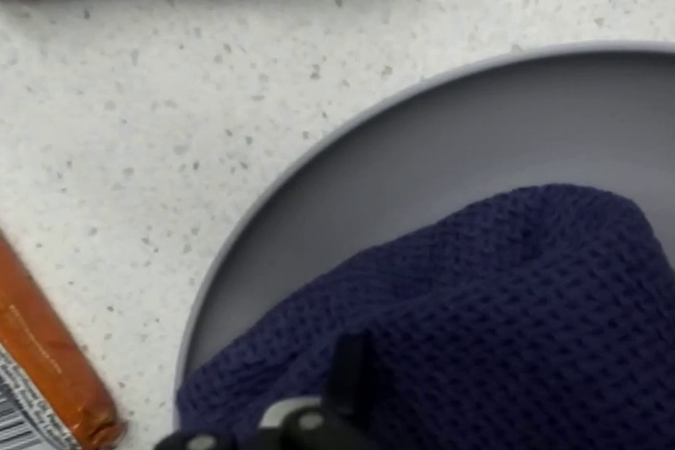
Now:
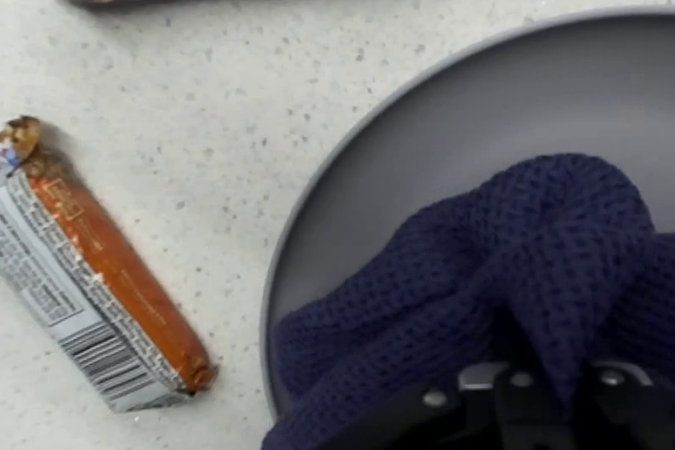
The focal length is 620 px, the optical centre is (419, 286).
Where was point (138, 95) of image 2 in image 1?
[47, 98]
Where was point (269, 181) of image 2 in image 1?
[199, 212]
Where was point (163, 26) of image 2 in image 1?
[81, 19]
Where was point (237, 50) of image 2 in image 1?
[169, 55]
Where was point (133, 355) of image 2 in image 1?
[15, 408]
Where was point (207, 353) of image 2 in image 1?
[115, 406]
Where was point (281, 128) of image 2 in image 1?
[217, 150]
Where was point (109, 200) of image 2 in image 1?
[6, 219]
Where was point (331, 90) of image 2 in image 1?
[279, 111]
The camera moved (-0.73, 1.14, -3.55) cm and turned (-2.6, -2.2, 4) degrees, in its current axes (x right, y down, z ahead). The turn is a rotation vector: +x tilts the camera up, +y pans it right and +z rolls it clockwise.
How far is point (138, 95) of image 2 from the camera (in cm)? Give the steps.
In image 1: (47, 98)
Lens distortion: small
With the camera's turn undone = (47, 98) rotated by (2.6, 2.2, -4) degrees = (61, 97)
Disparity in x = 61 - 138 = -77 px
Pixels from centre = 61 - 419 = -358 px
Depth = (focal length * move right - pixels from centre * move ahead) / disparity = (620 * (-0.73) - (-358) * (-3.55)) / (-77) = (-452.6 - 1270.9) / (-77) = -1723.5 / (-77) = 22.4 cm
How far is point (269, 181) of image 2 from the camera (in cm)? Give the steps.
In image 1: (199, 212)
Lens distortion: small
With the camera's turn undone = (199, 212) rotated by (2.6, 2.2, -4) degrees = (219, 199)
Disparity in x = 219 - 269 = -50 px
Pixels from centre = 219 - 419 = -200 px
Depth = (focal length * move right - pixels from centre * move ahead) / disparity = (620 * (-0.73) - (-200) * (-3.55)) / (-50) = (-452.6 - 710) / (-50) = -1162.6 / (-50) = 23.3 cm
